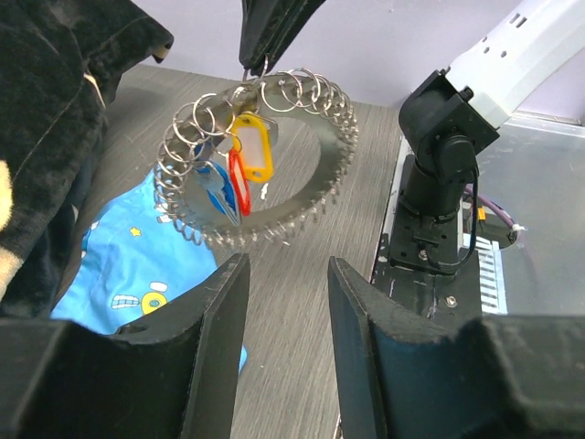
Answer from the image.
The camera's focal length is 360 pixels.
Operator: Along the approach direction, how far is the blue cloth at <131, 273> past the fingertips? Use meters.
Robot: Looks like 0.090 meters.
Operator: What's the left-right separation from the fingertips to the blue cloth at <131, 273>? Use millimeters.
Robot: 148 millimeters left, more or less.
